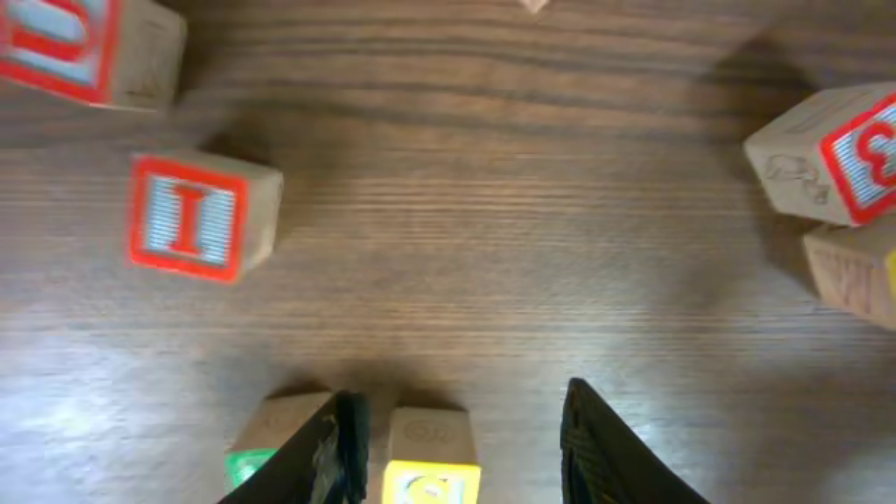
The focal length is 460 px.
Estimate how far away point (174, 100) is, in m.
0.143
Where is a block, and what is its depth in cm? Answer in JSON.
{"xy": [822, 153], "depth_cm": 12.5}
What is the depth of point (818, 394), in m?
0.180
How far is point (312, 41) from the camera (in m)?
0.141
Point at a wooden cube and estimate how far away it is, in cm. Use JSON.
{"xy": [434, 471], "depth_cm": 14.5}
